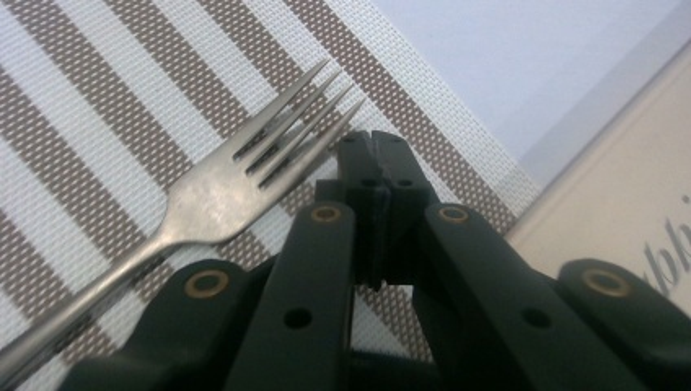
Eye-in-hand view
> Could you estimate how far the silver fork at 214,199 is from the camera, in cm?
10.4 centimetres
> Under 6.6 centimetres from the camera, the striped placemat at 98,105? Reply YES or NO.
NO
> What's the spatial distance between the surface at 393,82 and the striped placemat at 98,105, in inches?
3.6 inches
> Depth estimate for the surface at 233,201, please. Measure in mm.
105 millimetres
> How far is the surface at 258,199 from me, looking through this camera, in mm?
106 millimetres
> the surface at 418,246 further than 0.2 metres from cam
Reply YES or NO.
NO
